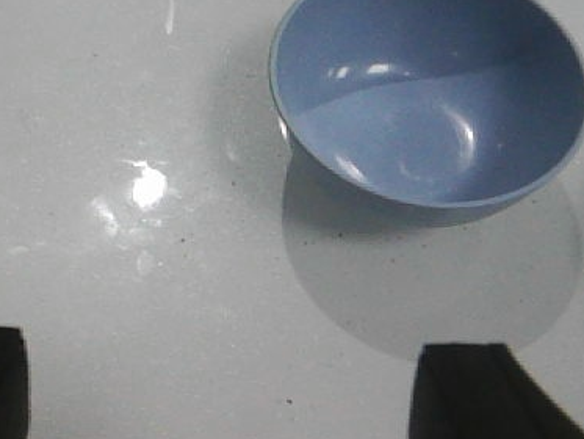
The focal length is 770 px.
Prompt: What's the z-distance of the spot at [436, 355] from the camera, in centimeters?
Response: 10.6 cm

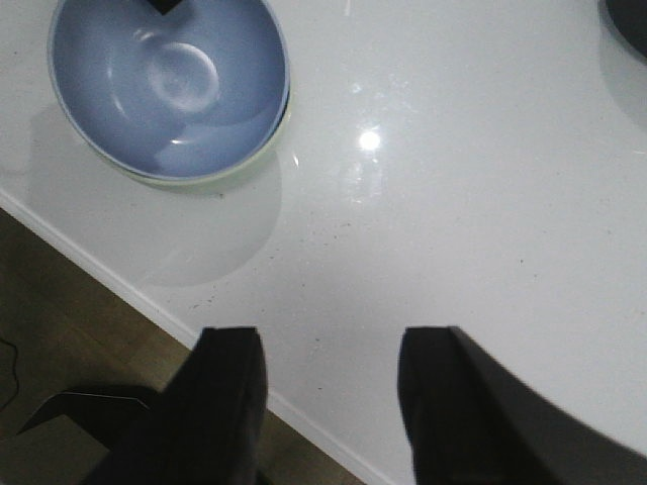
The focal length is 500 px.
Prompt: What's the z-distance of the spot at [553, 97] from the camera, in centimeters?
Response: 38.9 cm

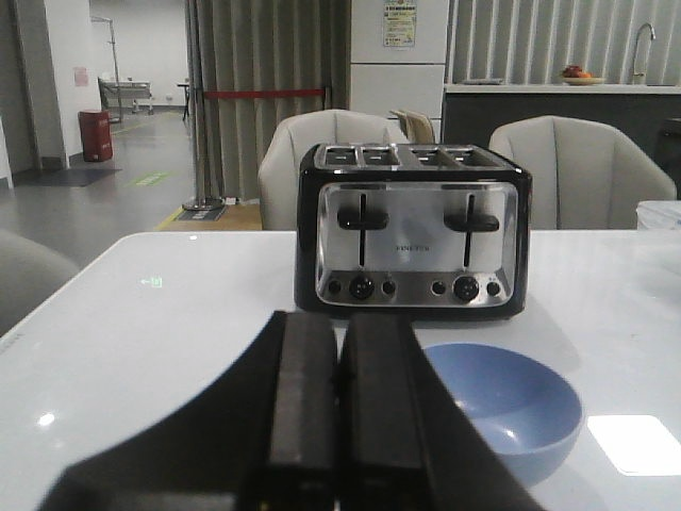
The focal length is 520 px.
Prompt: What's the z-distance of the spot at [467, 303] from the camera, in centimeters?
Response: 57.8 cm

